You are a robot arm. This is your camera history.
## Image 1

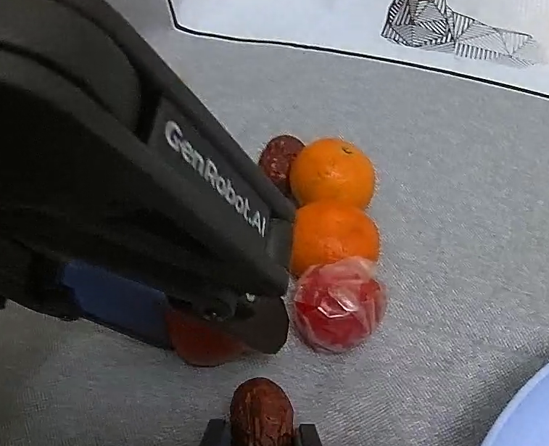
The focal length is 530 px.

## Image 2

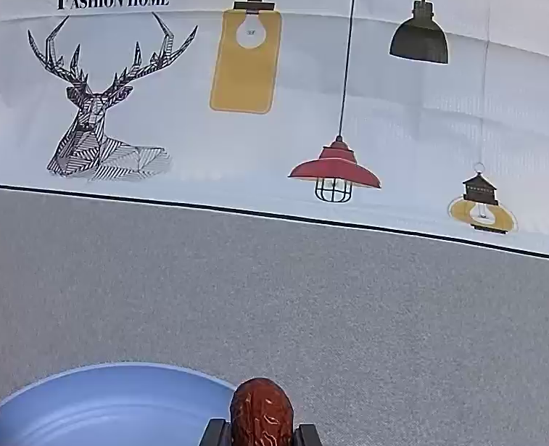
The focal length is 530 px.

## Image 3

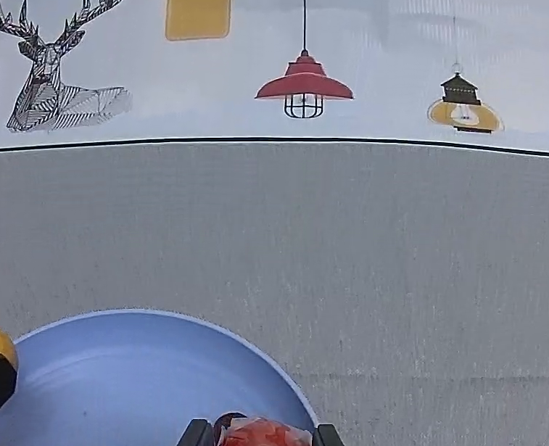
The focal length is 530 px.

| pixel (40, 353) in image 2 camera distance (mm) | 317 |
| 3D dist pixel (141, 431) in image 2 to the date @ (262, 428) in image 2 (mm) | 158 |
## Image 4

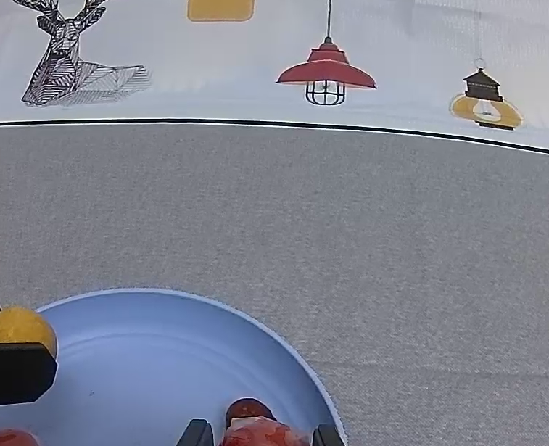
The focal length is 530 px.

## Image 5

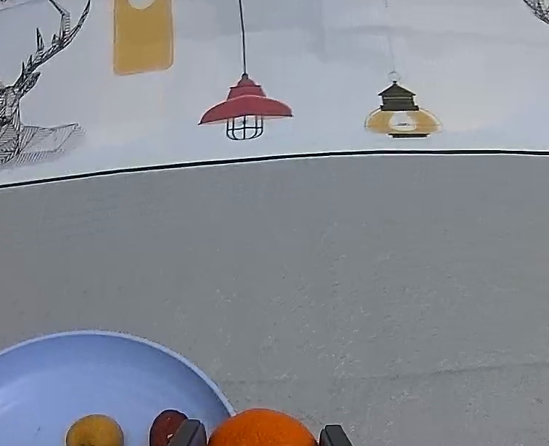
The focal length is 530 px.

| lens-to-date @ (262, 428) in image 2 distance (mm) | 137 |
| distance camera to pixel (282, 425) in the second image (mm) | 139 |
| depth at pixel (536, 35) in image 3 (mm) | 456 |
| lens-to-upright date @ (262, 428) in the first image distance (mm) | 140 |
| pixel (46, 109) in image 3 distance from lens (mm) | 471 |
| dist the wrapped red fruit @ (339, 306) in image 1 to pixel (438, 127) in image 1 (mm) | 161 |
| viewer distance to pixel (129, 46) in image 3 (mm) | 489 |
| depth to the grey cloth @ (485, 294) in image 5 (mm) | 313 |
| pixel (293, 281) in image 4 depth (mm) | 302 |
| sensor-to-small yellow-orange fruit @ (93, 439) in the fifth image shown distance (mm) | 233 |
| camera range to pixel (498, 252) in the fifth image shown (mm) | 341 |
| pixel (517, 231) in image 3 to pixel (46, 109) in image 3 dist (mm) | 411 |
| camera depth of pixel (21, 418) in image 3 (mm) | 243 |
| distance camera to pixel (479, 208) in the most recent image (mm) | 374 |
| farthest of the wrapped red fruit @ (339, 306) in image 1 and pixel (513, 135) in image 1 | pixel (513, 135) in image 1 |
